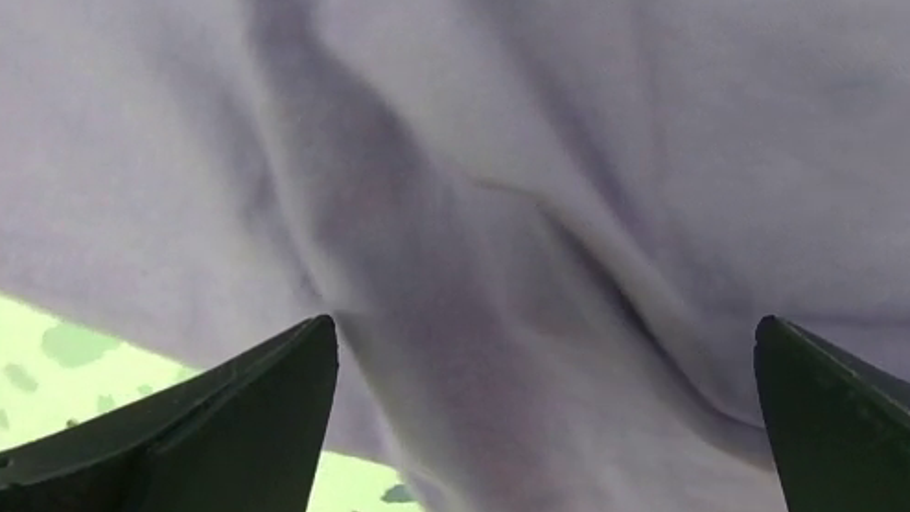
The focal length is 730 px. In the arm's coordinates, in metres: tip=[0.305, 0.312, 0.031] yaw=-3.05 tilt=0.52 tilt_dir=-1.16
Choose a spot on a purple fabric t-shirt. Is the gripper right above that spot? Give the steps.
Purple fabric t-shirt: pixel (538, 87)
Spot straight below the gripper: (556, 301)
Error right in the picture ≈ -0.004 m
Error up in the picture ≈ 0.048 m
Picture right, in the arm's axes = (cos(yaw), sin(yaw)) = (cos(-3.05), sin(-3.05)) = (-0.996, -0.091)
Picture up, in the arm's axes = (-sin(yaw), cos(yaw)) = (0.091, -0.996)
Move = error right · picture right + error up · picture up = -0.004 · (-0.996, -0.091) + 0.048 · (0.091, -0.996) = (0.008, -0.047) m
Target = tip + move = (0.305, 0.312) + (0.008, -0.047) = (0.313, 0.265) m
Length of the move = √(0.008² + (-0.047)²) = 0.048 m
Lined up (within 0.02 m)? 0.048 ≥ 0.02, so no
